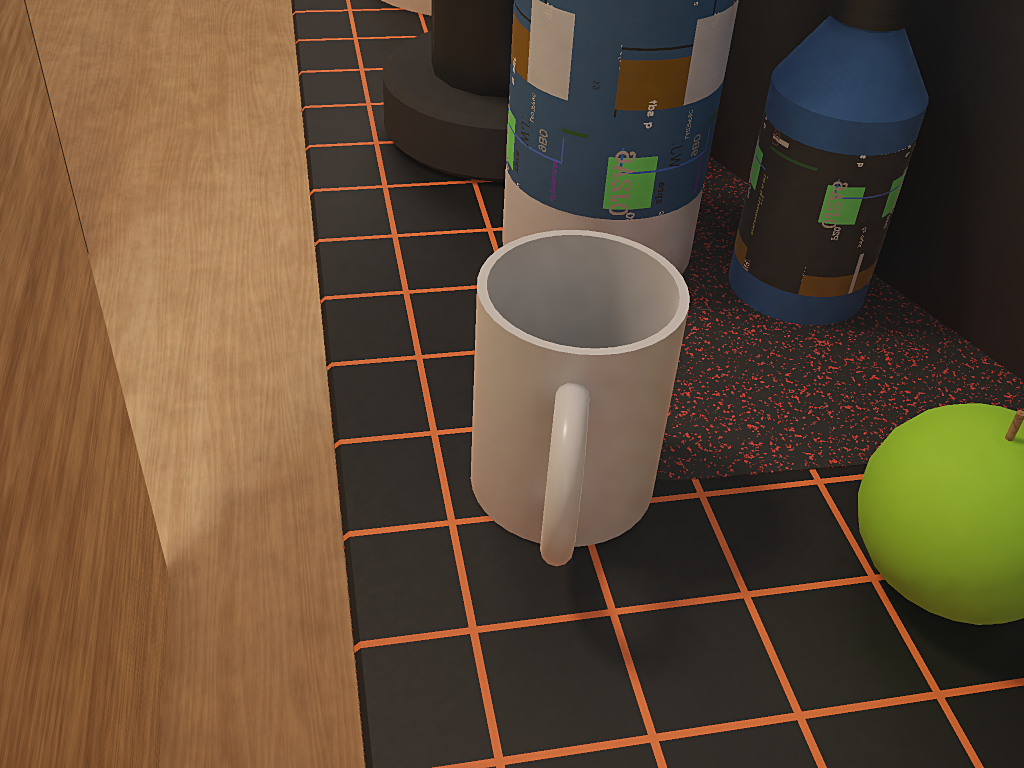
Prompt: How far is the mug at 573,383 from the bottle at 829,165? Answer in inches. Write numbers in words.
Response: Seven inches

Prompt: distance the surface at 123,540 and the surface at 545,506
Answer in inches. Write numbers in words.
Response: Thirty-seven inches

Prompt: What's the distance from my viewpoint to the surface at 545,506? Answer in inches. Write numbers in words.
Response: Twelve inches

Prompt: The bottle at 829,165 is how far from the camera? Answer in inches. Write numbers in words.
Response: Sixteen inches

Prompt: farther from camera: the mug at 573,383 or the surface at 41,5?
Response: The surface at 41,5

